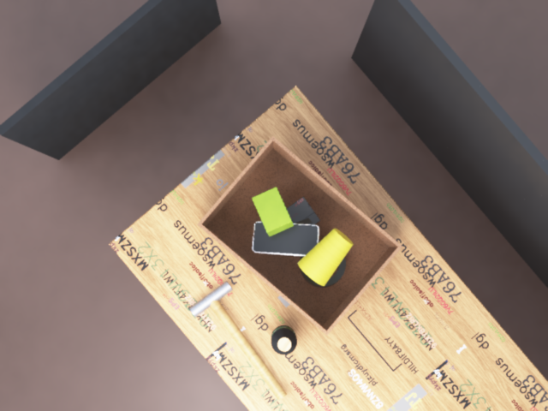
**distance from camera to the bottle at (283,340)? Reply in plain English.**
Roughly 9.7 ft.

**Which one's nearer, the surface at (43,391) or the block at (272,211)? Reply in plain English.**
The block at (272,211), by the look of it.

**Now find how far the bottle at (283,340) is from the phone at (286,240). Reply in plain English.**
~0.8 ft

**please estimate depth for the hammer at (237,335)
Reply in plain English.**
That's 10.4 ft.

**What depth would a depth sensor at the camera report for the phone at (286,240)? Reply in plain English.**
Approximately 10.0 ft.

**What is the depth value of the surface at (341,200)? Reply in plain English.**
It's about 10.0 ft away.

